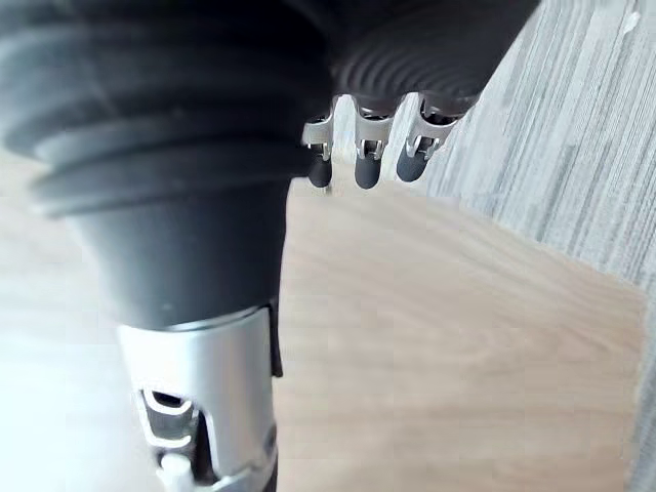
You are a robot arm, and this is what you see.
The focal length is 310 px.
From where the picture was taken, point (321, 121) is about 0.142 m away.
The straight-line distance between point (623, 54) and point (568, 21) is 0.172 m.
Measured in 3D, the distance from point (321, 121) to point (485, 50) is 0.080 m.
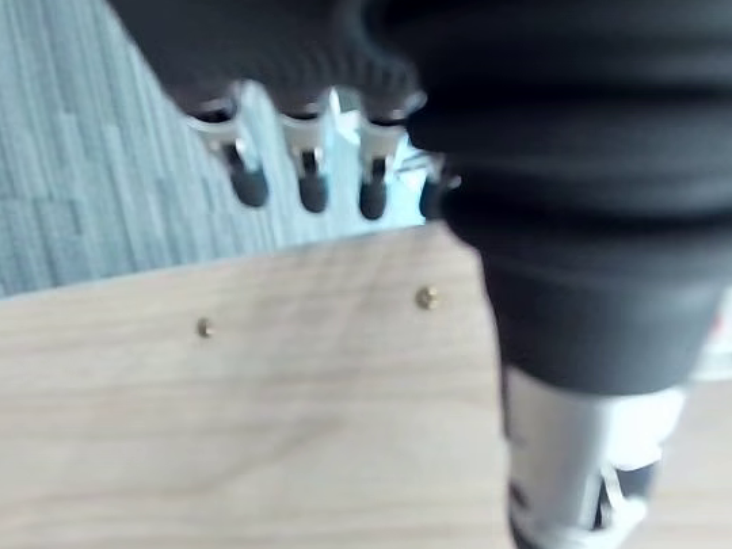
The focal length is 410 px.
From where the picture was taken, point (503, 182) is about 0.053 m away.
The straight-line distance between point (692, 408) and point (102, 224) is 1.103 m.
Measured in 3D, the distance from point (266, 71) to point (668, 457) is 0.149 m.
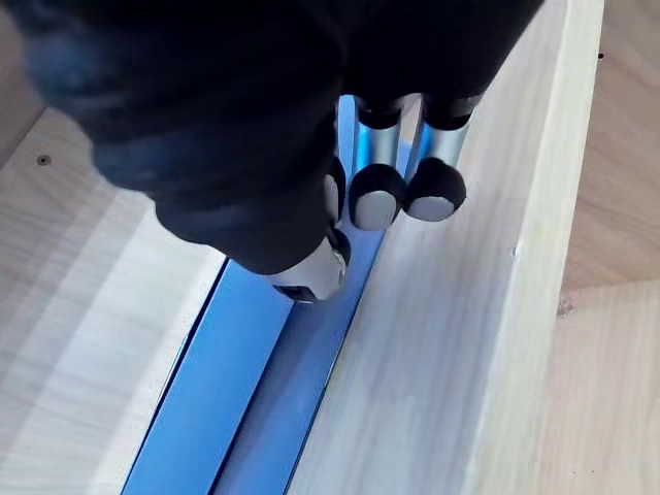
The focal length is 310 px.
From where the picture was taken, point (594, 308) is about 0.442 m away.
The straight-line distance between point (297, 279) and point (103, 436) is 0.378 m.
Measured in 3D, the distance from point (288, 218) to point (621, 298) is 0.541 m.
